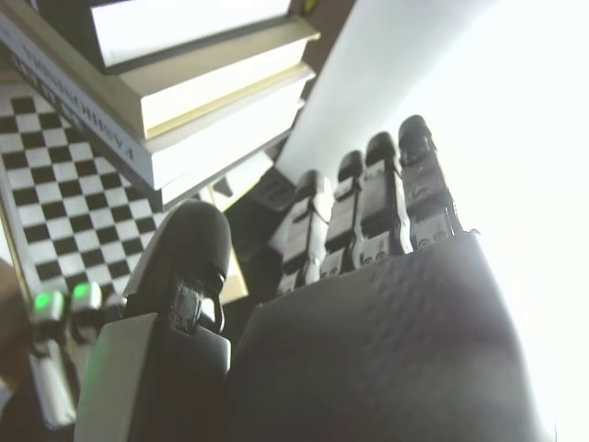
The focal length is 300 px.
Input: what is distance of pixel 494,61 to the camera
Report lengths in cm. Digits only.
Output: 29.7
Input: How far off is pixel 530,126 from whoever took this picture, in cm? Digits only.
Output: 31.7
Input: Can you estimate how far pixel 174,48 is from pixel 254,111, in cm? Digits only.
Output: 7.1
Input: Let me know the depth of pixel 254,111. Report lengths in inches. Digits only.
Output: 9.2
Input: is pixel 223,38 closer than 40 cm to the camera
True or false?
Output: true
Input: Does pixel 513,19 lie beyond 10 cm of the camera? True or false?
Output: true
